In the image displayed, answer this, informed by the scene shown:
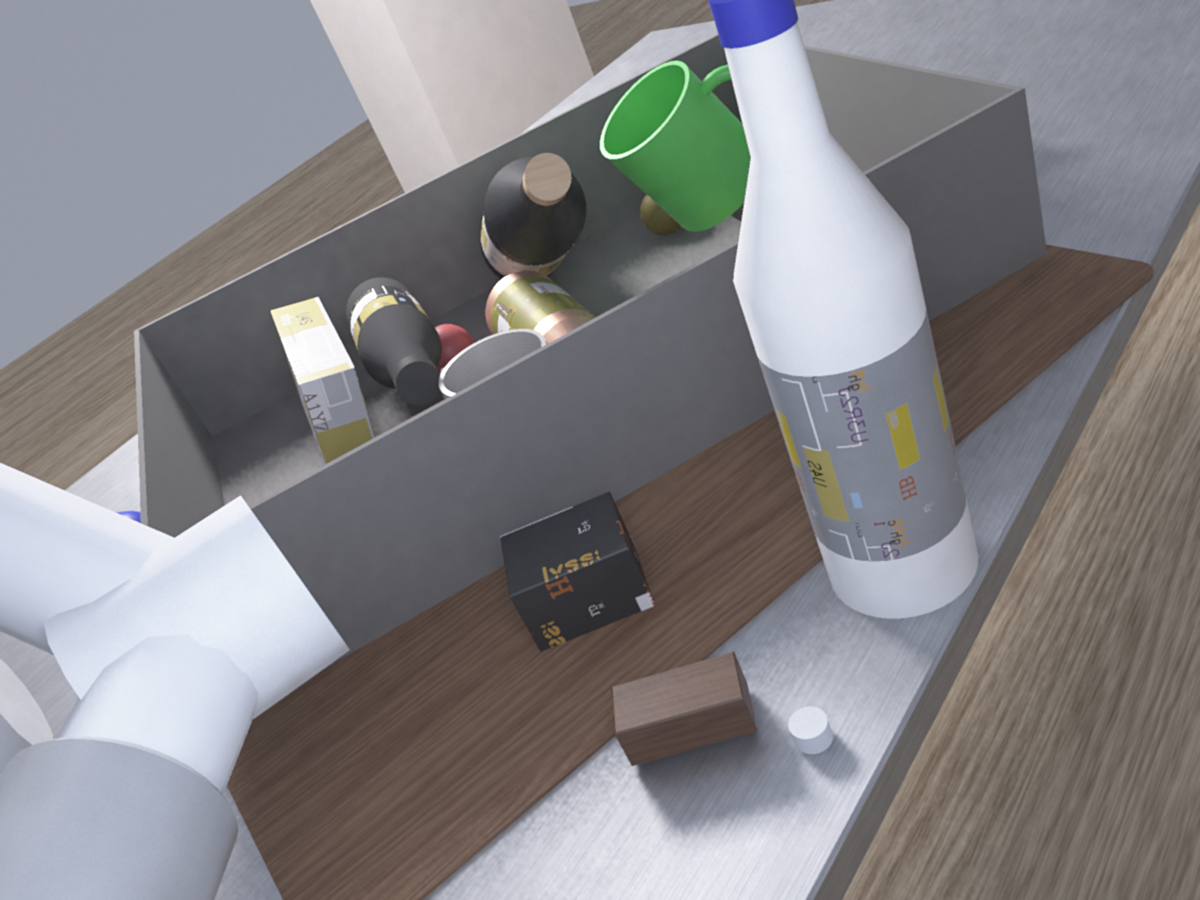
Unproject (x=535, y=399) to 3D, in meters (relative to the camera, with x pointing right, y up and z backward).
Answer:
(-0.038, 0.030, -0.631)

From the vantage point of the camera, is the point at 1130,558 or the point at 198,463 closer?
the point at 198,463

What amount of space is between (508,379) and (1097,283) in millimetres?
385

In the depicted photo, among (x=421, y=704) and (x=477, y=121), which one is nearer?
(x=421, y=704)

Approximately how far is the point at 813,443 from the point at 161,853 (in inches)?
11.97

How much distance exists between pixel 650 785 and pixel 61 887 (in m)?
0.276

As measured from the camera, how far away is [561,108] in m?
1.419

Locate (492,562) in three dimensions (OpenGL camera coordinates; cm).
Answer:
(-6.7, -7.1, -66.8)

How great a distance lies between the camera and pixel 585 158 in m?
0.997

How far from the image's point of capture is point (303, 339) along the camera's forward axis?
2.670ft

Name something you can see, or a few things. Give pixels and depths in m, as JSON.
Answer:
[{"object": "cap", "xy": [810, 730], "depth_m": 0.480}, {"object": "bottle", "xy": [842, 337], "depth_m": 0.435}]

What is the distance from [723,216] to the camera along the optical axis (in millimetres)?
796

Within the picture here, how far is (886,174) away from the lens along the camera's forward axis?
65.7 cm

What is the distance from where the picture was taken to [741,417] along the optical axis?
694mm

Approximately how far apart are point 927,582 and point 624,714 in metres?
0.159

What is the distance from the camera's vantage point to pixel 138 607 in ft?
1.207

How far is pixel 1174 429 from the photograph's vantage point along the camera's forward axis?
1.877 m

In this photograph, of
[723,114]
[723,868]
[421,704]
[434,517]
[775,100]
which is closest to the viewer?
[775,100]
